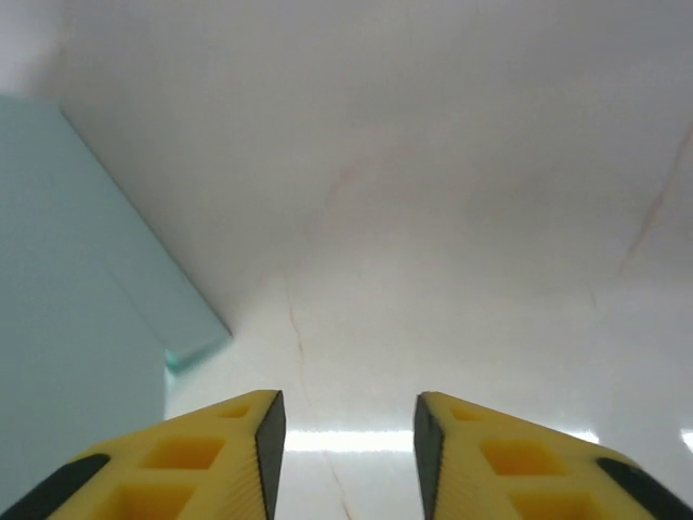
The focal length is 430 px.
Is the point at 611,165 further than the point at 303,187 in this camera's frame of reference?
No

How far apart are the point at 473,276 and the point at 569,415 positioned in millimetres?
59

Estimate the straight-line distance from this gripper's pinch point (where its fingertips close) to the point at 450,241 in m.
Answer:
0.084

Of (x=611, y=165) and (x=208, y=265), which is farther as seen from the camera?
(x=208, y=265)

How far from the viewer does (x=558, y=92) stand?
141 millimetres

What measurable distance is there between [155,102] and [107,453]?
174 mm

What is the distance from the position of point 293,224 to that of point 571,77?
0.371 ft

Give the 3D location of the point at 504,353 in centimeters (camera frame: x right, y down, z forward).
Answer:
(5.8, 3.4, 15.5)

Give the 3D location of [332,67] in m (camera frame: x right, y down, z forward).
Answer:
(-0.004, -0.075, 0.166)

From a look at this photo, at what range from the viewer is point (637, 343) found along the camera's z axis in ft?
0.460

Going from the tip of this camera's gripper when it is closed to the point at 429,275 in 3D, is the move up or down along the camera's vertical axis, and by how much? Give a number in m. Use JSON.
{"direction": "up", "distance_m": 0.028}

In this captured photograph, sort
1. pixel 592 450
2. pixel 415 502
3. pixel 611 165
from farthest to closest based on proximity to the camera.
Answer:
pixel 415 502 → pixel 611 165 → pixel 592 450

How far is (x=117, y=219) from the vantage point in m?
0.194

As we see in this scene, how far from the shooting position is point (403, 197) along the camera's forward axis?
162 mm

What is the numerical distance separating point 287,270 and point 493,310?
0.275ft

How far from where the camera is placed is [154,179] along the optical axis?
200 mm

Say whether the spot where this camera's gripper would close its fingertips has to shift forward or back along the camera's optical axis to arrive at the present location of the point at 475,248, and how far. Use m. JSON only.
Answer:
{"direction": "forward", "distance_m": 0.061}

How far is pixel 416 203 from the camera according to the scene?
160 mm

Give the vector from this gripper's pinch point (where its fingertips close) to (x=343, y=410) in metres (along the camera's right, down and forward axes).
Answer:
(-0.002, 0.029, 0.085)

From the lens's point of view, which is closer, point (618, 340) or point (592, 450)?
point (592, 450)

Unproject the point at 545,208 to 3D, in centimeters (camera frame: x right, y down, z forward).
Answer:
(6.9, -1.8, 14.6)

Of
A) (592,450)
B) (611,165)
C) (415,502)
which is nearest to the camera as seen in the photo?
(592,450)

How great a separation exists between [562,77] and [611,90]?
0.015 meters

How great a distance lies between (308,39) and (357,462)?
174 millimetres

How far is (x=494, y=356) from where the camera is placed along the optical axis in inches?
6.14

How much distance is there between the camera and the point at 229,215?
188mm

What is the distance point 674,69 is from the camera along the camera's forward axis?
130mm
